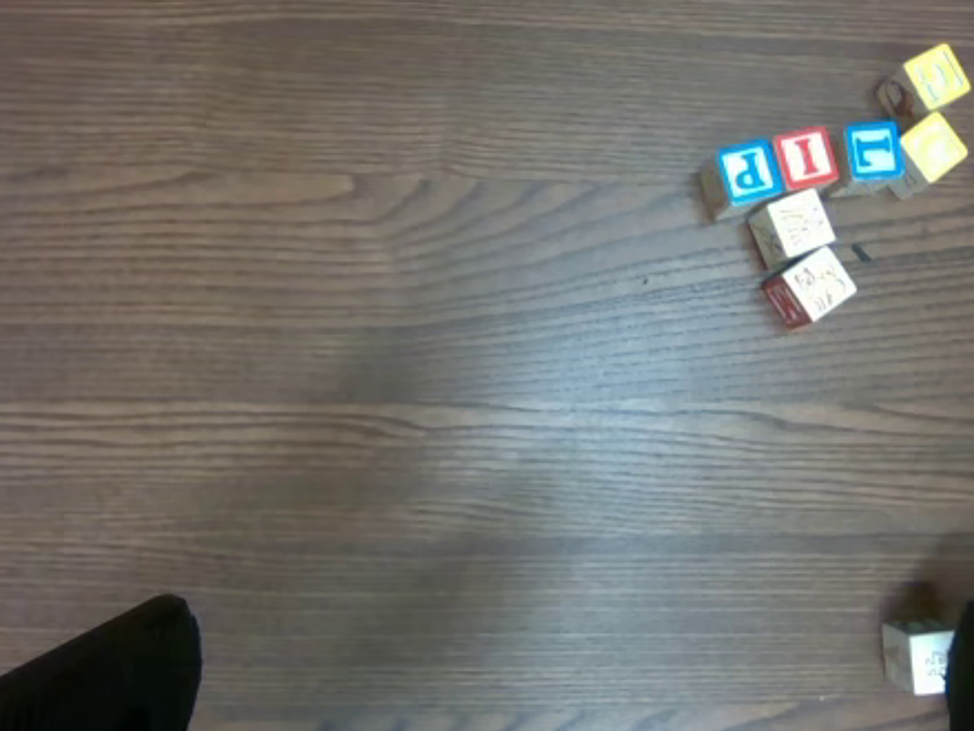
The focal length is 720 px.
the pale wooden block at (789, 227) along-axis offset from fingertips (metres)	0.304
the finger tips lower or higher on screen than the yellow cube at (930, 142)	lower
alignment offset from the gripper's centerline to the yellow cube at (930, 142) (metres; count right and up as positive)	(0.199, 0.020)
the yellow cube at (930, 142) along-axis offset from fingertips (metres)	0.335
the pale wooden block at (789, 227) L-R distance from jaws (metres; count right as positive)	0.119
